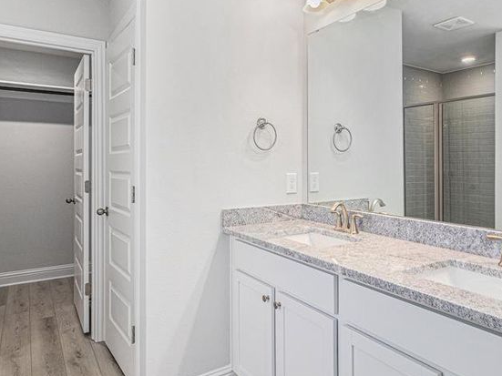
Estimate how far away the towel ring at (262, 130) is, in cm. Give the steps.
Opposite edges: (264, 117), (264, 151)
True span: about 19.4 cm
Span in pixels = 151 - 117 = 34 px
Focal length: about 400 px
Depth = focal length * true span / span in pixels = 400 * 19.4 / 34 = 228.2 cm
